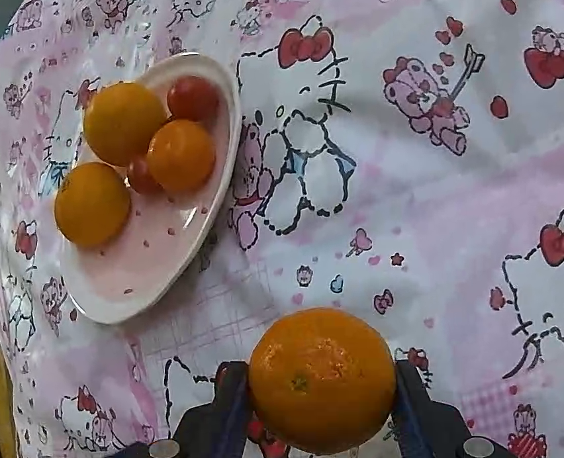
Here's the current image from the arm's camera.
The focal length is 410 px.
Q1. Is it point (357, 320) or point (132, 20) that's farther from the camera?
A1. point (132, 20)

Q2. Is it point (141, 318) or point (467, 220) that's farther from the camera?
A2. point (141, 318)

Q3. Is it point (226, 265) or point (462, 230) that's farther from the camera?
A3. point (226, 265)

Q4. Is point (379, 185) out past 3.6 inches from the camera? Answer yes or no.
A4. yes

